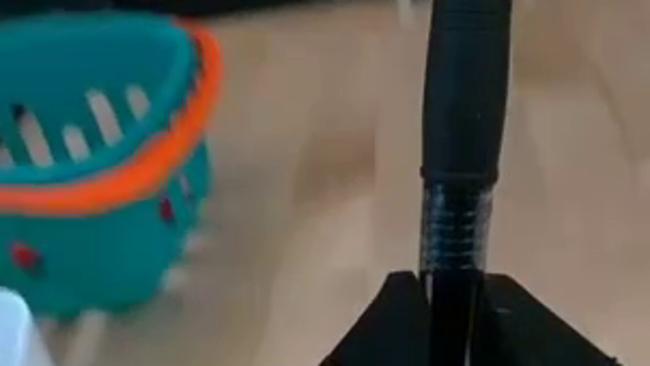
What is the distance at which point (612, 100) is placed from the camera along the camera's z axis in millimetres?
412

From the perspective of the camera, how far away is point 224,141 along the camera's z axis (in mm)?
471

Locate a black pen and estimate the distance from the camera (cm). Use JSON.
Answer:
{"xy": [465, 24], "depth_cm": 9.0}

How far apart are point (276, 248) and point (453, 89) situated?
0.926ft

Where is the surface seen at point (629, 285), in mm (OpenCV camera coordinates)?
(133, 45, 293)

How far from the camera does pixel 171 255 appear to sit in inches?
13.85

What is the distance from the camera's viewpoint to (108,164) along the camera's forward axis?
0.942 ft

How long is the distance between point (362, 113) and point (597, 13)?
205mm

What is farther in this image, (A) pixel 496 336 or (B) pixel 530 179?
(B) pixel 530 179

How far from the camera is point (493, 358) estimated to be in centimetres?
7.9

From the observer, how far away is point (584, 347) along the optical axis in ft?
0.250

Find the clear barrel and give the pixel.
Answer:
(442, 272)

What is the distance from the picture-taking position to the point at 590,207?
338mm

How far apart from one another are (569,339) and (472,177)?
2.5 cm

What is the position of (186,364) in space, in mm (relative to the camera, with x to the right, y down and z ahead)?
(-61, 81, 314)

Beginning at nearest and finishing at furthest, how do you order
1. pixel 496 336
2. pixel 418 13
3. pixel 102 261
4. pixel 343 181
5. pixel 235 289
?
pixel 496 336 → pixel 102 261 → pixel 235 289 → pixel 343 181 → pixel 418 13

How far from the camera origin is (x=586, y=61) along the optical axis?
1.493 feet

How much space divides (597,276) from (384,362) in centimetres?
25.7

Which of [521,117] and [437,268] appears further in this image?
[521,117]
